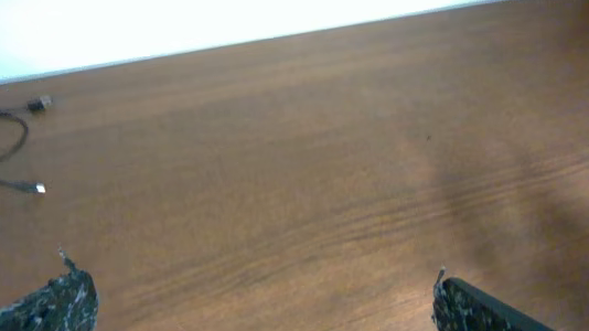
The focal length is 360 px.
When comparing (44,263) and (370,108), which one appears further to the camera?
(370,108)

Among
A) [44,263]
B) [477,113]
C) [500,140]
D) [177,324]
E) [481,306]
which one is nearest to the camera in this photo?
[481,306]

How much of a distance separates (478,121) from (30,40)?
0.65 m

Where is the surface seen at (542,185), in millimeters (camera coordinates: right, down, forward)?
(295, 24, 441)

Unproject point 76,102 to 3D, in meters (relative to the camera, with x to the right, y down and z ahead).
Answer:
(-0.310, -0.090, 0.489)

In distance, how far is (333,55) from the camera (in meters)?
0.61

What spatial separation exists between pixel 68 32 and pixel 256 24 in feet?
0.95

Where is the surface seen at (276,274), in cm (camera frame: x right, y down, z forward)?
(-1.8, 10.4, 34.3)

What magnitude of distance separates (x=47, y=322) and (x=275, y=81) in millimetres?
504

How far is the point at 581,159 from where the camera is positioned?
0.48 m

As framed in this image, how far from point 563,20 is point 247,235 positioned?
783mm

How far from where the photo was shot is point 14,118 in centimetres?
45.8

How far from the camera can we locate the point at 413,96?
54.3cm

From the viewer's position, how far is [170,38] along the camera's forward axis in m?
0.57

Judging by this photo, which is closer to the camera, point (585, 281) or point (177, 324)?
point (177, 324)

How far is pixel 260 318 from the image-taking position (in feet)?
1.03

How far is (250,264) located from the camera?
348 millimetres

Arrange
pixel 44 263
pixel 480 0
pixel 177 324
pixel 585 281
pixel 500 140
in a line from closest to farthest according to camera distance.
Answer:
1. pixel 177 324
2. pixel 44 263
3. pixel 585 281
4. pixel 500 140
5. pixel 480 0

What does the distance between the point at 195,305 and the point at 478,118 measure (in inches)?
17.51

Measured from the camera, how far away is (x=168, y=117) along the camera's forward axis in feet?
1.57

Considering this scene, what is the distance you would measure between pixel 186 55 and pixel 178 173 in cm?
25.6

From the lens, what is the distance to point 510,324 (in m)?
0.07

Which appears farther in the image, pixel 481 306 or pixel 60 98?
pixel 60 98
